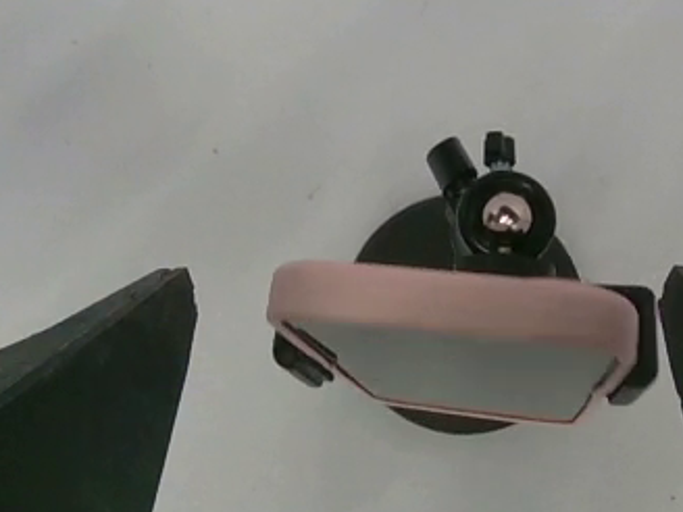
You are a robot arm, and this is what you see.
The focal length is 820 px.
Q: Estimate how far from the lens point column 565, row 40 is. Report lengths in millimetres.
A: About 419 mm from the camera.
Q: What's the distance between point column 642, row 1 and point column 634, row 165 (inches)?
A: About 3.8 in apart.
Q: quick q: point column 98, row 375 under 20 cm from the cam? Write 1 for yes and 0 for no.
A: 1
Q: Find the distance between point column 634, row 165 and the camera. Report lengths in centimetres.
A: The depth is 40.0 cm.
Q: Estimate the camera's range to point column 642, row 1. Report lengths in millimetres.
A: Roughly 422 mm from the viewpoint.
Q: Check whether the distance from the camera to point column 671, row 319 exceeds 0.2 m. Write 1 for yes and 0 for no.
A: 0
